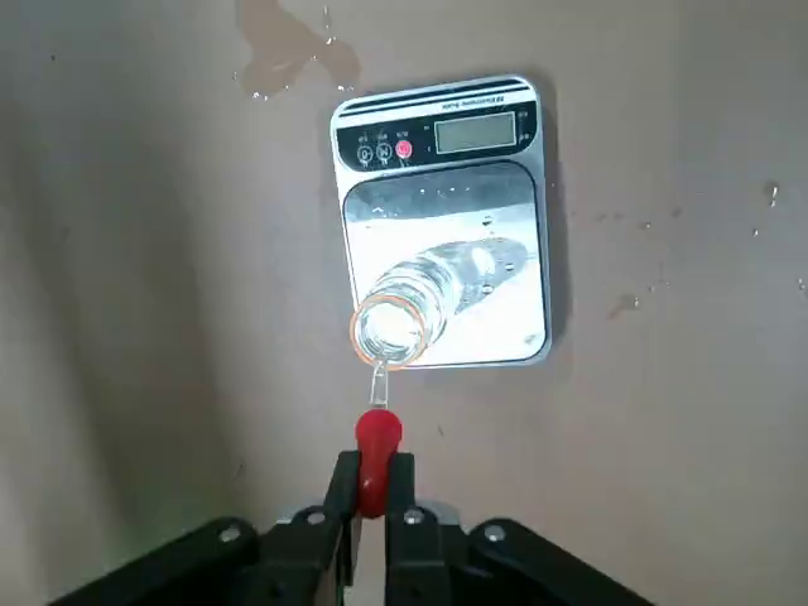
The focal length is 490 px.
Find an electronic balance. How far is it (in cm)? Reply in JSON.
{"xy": [442, 131], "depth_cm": 33.7}
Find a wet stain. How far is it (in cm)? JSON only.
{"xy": [284, 57], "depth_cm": 36.5}
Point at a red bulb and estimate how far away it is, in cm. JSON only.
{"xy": [375, 441], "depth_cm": 15.4}
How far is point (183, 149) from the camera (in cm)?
40.1
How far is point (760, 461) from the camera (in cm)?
37.2
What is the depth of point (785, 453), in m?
0.37
